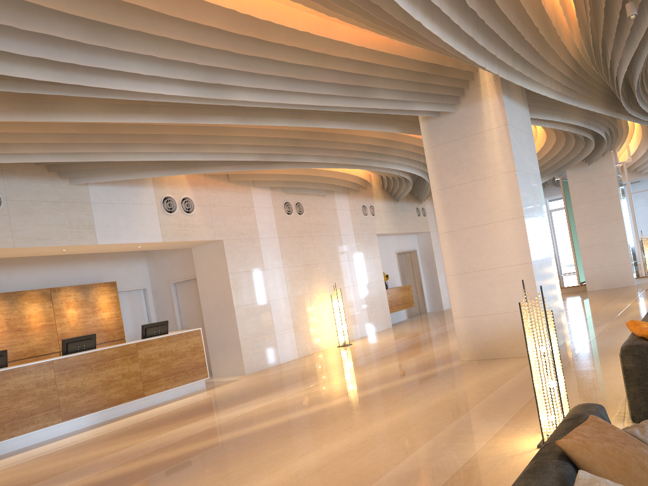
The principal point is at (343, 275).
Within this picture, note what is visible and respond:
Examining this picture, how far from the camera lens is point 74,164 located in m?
8.12

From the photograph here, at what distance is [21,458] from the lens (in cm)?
661

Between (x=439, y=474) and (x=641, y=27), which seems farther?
(x=641, y=27)

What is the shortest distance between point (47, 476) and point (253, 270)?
6100 millimetres

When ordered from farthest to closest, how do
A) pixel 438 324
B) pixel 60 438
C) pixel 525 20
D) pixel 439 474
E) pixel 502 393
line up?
pixel 438 324 → pixel 60 438 → pixel 525 20 → pixel 502 393 → pixel 439 474

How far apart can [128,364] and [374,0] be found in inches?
255

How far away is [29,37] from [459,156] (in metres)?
5.38

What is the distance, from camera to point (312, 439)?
5271mm

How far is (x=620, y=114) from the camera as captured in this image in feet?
33.4

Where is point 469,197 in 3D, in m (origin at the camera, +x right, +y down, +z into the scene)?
(1.77, -1.09, 7.87)

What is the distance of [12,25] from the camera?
163 inches

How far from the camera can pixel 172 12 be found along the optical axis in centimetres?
468

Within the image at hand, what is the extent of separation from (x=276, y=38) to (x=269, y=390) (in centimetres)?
503

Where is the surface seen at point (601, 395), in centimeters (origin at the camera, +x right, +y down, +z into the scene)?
(235, 109, 511)

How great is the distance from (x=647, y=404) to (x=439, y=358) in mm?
4750

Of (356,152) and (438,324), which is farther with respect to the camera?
(438,324)

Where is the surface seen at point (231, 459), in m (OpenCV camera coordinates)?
(-1.01, 1.66, 5.05)

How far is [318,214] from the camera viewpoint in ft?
43.7

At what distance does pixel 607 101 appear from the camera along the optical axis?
9.64m

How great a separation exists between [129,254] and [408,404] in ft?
26.6

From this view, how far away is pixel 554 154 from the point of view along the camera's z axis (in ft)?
47.7

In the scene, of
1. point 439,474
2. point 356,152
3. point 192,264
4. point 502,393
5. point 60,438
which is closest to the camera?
point 439,474

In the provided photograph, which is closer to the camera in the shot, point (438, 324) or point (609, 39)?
point (609, 39)
